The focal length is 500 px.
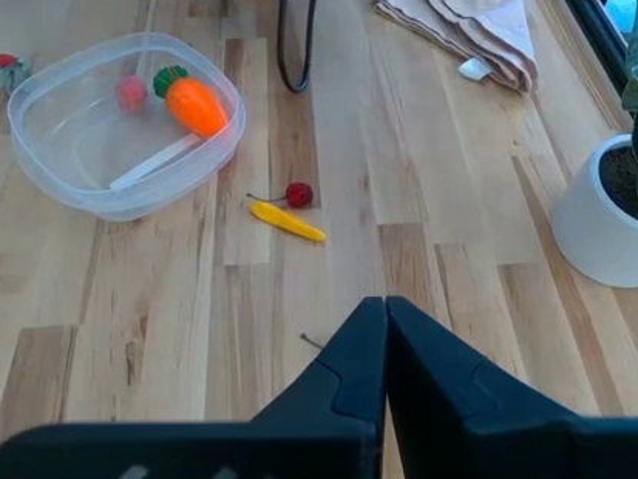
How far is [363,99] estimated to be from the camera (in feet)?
1.58

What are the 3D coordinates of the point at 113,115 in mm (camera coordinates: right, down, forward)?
(-186, -113, 463)

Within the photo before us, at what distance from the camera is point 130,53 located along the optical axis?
1.655 ft

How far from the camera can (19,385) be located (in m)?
0.33

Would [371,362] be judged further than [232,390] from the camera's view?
No

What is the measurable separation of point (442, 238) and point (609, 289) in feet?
0.43

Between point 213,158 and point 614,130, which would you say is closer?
point 213,158

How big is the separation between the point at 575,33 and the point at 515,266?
1.089 feet

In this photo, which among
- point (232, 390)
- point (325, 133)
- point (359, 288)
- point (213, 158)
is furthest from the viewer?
point (325, 133)

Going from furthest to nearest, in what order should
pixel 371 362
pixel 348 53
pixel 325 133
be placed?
pixel 348 53
pixel 325 133
pixel 371 362

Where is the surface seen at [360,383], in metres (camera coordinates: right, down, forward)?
(0.006, 0.019, 0.068)

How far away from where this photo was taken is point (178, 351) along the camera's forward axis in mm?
347

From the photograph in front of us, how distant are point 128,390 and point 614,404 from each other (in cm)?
32.2

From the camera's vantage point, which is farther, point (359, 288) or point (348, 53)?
point (348, 53)

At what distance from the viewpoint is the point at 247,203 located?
0.41m

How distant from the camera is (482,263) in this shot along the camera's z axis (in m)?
0.39

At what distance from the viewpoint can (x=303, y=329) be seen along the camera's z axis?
356mm

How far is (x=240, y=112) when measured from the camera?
0.43 metres

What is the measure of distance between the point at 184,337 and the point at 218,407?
5.5 centimetres

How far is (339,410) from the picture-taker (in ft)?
0.20

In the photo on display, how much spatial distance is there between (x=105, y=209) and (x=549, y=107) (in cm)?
41.2

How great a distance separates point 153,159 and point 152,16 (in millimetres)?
214

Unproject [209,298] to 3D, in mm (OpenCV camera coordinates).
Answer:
(-78, 43, 367)
